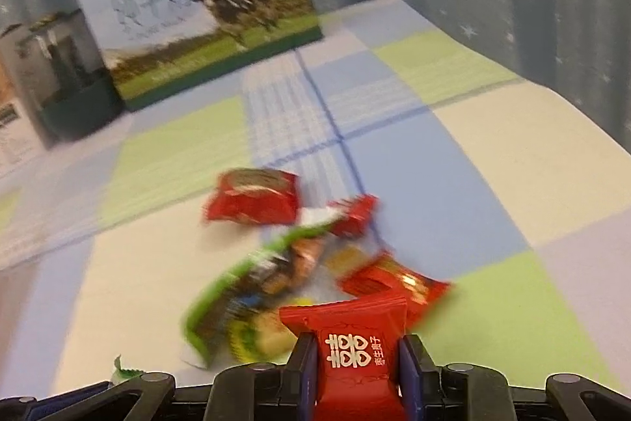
Prompt: If you widened the canvas to add room next to the red packet at <383, 274> on the side away from the red candy at <249, 194>, which edge would you extend, left or right?
Response: right

Prompt: In 'from the camera, the red candy at <249, 194> is on the ___ of the red packet at <383, 274>', which option is incorrect, right or left?
Response: right

